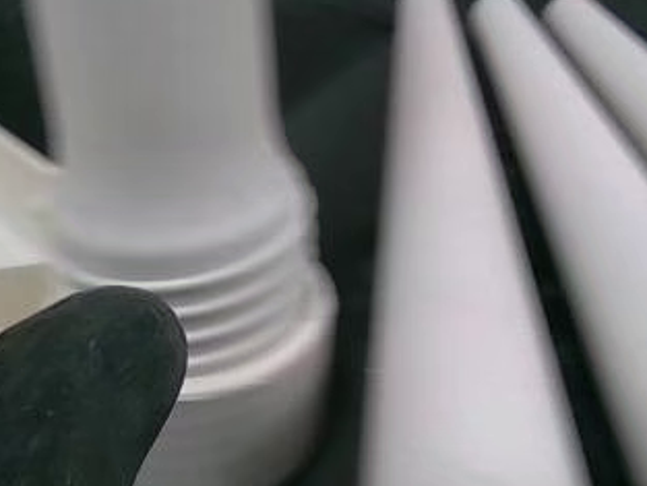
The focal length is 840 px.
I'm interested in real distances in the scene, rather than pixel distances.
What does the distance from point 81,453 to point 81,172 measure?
0.231ft

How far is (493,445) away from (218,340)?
4.9 centimetres

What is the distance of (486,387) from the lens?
13.9cm

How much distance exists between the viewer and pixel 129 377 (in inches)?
3.42

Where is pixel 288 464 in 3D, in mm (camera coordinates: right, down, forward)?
(-7, 44, 167)

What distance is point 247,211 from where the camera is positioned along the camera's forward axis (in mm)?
140

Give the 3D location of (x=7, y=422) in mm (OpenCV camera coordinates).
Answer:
(-25, 14, 67)

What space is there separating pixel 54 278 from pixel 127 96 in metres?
0.044

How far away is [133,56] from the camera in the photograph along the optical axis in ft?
0.397

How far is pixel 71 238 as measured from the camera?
0.140 meters

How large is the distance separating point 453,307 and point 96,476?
95mm

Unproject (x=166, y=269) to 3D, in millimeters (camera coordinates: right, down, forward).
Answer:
(-25, 4, 136)

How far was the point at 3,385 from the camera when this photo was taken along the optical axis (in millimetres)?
71

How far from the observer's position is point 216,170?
0.135 meters

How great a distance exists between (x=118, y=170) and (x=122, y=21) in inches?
0.94

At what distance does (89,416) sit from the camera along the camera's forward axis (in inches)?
2.99

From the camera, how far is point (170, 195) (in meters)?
0.133
